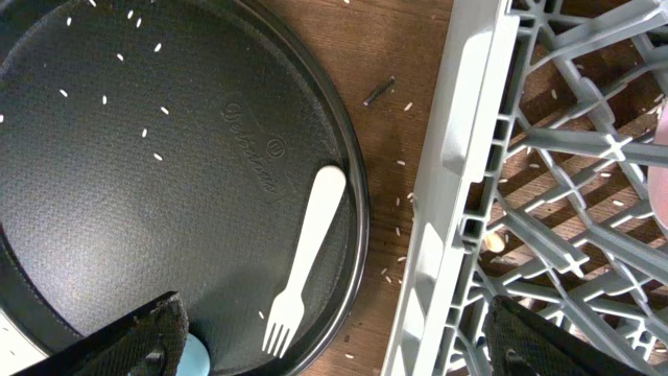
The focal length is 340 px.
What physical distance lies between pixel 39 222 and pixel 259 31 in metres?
0.263

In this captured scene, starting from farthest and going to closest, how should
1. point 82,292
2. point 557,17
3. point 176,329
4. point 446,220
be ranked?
1. point 82,292
2. point 557,17
3. point 446,220
4. point 176,329

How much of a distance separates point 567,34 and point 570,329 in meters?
0.191

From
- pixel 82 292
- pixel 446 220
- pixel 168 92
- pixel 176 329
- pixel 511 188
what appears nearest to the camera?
pixel 176 329

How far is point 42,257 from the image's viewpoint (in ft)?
1.014

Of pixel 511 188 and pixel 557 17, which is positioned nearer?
pixel 557 17

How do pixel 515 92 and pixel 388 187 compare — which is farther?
pixel 388 187

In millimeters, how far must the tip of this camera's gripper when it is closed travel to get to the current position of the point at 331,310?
178

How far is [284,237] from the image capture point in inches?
10.41

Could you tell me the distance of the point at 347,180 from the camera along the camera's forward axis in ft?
0.805

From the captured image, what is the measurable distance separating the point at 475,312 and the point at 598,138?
0.495ft

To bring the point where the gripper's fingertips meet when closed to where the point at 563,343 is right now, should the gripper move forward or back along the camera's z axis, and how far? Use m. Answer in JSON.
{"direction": "back", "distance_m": 0.029}

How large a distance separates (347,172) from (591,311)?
0.595ft

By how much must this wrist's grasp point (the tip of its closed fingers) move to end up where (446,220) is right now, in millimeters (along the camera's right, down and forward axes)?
(53, -20, 60)

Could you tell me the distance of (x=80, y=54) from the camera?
0.264 m

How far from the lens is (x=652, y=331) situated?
8.62 inches

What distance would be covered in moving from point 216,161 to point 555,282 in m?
0.260

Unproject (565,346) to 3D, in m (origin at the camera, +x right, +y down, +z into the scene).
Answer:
(0.045, 0.031, 0.065)

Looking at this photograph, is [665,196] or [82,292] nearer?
[665,196]

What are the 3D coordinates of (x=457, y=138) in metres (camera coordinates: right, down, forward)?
(0.063, -0.024, 0.168)

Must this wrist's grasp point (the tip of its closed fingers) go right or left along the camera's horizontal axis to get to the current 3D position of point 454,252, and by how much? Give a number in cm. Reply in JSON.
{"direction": "right", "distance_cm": 5.5}

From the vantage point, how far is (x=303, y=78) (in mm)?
239

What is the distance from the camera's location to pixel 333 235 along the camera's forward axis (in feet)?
0.833

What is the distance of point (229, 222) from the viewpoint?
0.887ft

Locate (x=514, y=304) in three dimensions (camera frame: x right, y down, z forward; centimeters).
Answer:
(4.6, 2.9, 8.4)

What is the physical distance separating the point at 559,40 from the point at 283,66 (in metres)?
0.172

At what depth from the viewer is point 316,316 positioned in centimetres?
26.7
